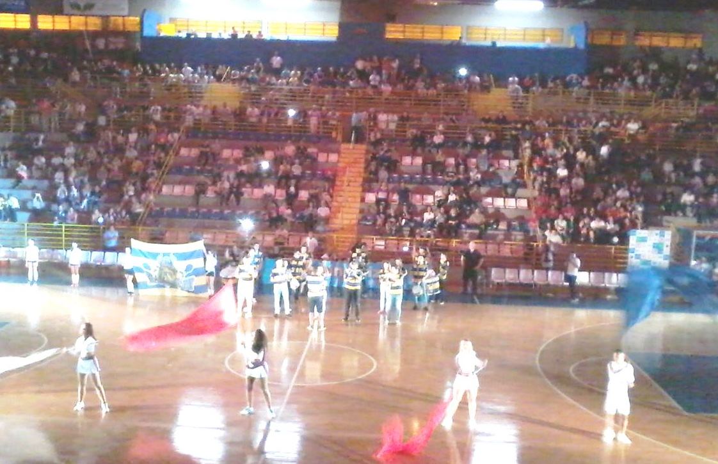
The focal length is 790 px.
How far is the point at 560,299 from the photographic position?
1029 inches

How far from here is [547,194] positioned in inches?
1225

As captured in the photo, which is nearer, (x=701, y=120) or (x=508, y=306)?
(x=508, y=306)

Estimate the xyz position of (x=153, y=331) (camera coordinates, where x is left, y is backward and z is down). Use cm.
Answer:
(429, -1653, 208)

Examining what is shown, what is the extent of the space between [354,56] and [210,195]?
41.1 feet

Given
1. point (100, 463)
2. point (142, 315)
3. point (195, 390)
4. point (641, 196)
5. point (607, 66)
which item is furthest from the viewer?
point (607, 66)

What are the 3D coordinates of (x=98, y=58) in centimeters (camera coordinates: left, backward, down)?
(1340, -4078, -893)

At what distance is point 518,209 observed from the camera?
102 ft

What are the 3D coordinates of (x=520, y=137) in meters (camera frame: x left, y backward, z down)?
(-7.01, -34.34, -4.11)

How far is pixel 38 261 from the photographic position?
2717cm

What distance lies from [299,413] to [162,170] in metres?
21.4

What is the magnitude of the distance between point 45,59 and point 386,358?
29327 mm

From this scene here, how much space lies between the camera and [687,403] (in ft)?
51.2

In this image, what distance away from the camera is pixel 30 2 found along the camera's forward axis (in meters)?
42.0

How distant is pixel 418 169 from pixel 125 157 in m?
12.6

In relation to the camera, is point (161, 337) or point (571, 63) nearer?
point (161, 337)

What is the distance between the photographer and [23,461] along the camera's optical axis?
11.7m

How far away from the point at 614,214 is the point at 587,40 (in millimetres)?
14213

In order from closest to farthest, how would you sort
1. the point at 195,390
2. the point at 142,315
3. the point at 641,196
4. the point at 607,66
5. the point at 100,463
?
the point at 100,463, the point at 195,390, the point at 142,315, the point at 641,196, the point at 607,66

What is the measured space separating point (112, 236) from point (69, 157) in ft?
24.0

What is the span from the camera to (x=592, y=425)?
14.1 metres

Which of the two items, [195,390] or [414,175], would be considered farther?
[414,175]

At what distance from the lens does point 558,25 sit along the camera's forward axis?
4153 centimetres
